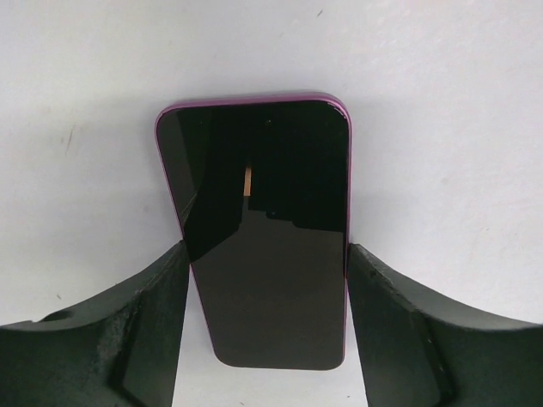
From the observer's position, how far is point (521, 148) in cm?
12.6

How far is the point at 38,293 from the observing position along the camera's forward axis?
0.181 m

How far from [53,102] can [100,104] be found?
0.061 feet

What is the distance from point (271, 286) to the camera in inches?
6.11

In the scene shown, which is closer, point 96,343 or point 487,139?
point 96,343

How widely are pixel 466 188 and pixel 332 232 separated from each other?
0.189ft

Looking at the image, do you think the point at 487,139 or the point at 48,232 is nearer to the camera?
the point at 487,139

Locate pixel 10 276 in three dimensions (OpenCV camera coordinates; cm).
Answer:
(-13.8, 3.8, 17.6)

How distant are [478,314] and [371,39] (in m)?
0.089

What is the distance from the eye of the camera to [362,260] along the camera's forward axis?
120mm

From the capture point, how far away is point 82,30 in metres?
0.116

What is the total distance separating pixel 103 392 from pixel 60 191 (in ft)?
0.361

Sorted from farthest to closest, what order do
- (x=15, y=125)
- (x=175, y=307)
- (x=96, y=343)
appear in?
1. (x=15, y=125)
2. (x=175, y=307)
3. (x=96, y=343)

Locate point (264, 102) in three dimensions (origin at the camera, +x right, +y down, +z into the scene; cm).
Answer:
(-0.2, -3.4, 11.4)

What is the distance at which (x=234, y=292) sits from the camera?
159mm

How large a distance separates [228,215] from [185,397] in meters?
0.157

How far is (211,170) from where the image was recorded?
12.8cm

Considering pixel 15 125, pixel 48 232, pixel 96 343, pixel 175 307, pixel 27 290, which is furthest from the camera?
pixel 27 290

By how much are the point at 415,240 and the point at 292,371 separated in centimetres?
11.2

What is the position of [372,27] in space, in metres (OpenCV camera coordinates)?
(0.033, -0.058, 0.110)

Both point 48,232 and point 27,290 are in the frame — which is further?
point 27,290

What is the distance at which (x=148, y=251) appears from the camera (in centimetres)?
16.2

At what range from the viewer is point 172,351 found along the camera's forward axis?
108 millimetres
